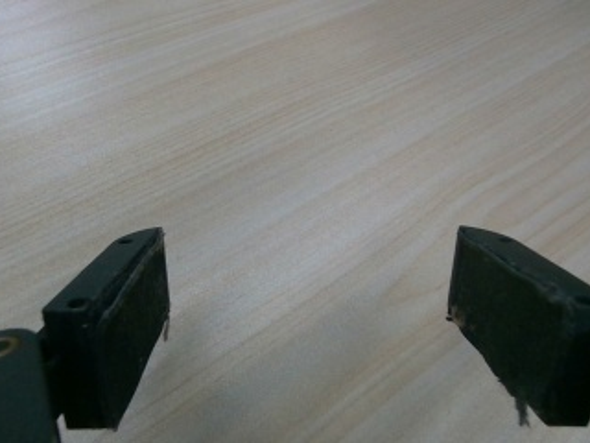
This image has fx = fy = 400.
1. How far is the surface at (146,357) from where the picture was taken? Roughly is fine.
Around 0.08 meters.
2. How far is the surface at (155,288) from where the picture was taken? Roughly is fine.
Around 0.09 meters.
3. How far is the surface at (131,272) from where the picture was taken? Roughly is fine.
Around 0.08 meters.
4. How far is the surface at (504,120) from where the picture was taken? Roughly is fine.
Around 0.18 meters.
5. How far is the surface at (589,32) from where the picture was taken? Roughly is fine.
Around 0.23 meters.
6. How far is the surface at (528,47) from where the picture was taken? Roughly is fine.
Around 0.21 meters.
